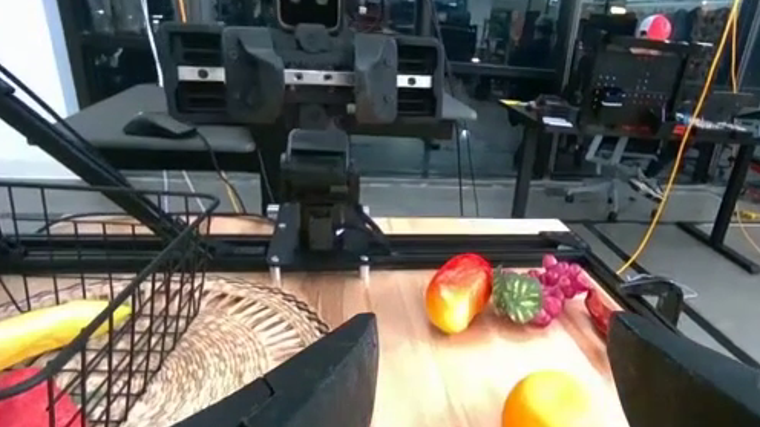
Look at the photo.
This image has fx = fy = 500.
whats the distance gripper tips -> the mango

Approximately 0.415m.

